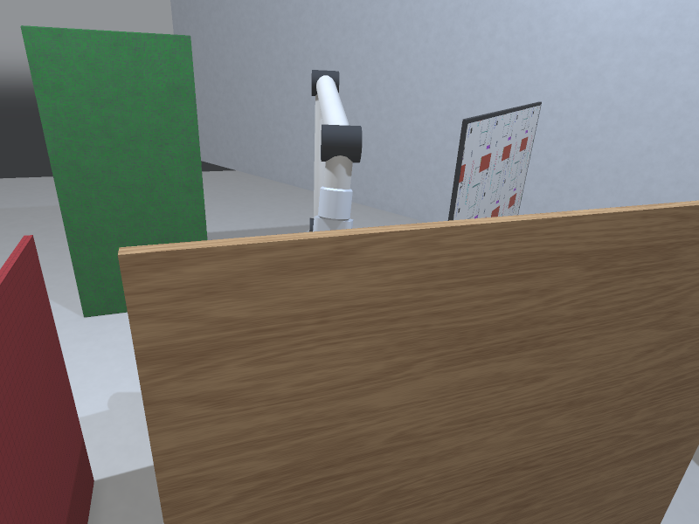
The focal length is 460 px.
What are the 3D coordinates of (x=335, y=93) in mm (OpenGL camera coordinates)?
(-29, 339, -931)

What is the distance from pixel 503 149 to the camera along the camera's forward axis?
1147 mm

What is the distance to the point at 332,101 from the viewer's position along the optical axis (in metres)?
0.868

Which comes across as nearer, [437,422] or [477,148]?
[437,422]

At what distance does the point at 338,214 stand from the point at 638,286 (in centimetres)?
51.8

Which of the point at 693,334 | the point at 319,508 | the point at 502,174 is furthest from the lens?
the point at 502,174

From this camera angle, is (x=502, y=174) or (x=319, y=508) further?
(x=502, y=174)

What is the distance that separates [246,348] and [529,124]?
1.087 metres

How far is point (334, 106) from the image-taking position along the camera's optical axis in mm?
839

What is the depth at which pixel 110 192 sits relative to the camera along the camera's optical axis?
7.440 feet

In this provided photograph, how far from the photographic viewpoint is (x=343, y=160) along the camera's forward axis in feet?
2.393

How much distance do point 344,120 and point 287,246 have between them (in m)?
0.350

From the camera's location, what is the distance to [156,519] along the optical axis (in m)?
1.455

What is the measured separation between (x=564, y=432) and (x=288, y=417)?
0.568 m

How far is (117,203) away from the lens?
2.300 metres

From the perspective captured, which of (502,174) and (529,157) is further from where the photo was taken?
(529,157)

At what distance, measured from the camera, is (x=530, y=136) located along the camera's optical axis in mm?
1349

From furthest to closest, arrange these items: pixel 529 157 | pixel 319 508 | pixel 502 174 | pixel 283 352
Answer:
pixel 529 157 > pixel 502 174 > pixel 319 508 > pixel 283 352

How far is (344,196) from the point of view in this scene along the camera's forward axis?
74.0cm

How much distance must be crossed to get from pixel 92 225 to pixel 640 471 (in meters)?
2.394

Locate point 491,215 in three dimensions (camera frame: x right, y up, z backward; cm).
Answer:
(37.2, 12.3, -121.8)

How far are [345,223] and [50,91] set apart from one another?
1937 mm

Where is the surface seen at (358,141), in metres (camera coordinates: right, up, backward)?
(0.014, 0.187, -0.718)
